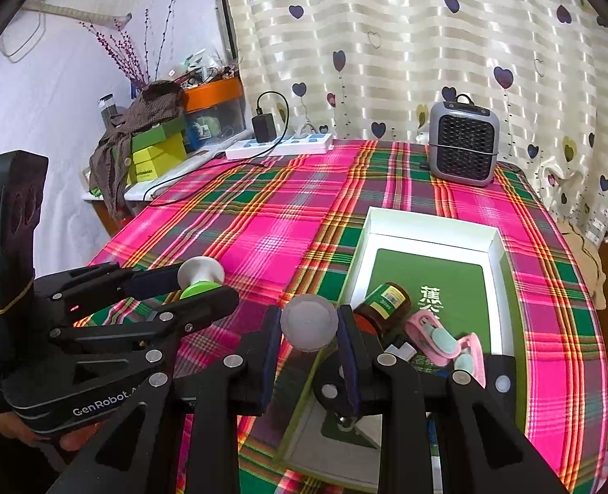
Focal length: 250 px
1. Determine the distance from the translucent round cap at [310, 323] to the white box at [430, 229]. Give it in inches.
Around 7.6 inches
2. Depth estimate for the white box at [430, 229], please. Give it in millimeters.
Around 241 millimeters
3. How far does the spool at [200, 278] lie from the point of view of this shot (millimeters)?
Around 149 millimeters
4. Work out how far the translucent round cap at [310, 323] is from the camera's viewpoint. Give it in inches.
Around 4.4 inches
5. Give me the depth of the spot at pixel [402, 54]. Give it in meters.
Around 0.478 meters
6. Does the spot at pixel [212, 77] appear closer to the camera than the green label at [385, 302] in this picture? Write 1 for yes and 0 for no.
0
